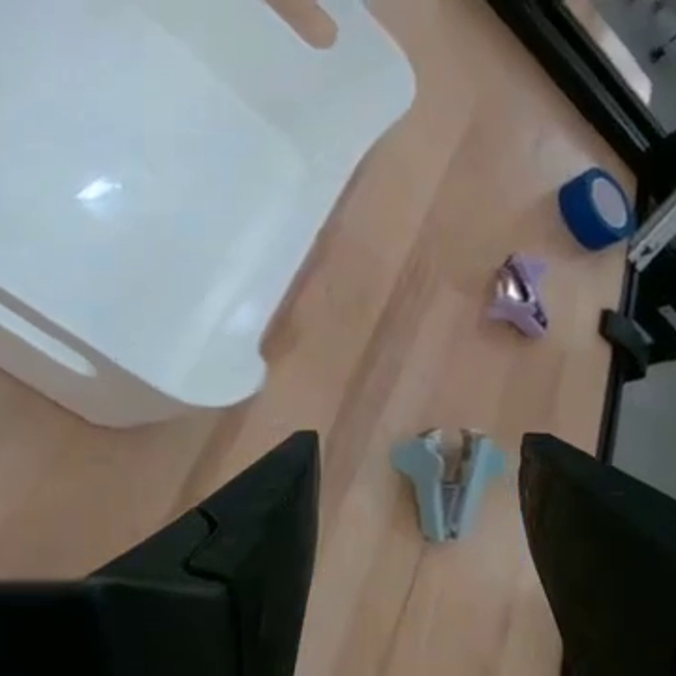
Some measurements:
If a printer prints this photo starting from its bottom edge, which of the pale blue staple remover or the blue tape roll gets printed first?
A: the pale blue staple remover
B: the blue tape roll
A
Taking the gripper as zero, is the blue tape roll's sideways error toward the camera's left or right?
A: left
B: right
B
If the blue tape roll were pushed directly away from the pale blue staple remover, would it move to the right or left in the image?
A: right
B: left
A
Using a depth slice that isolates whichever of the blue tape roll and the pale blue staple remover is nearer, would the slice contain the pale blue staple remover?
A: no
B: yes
B
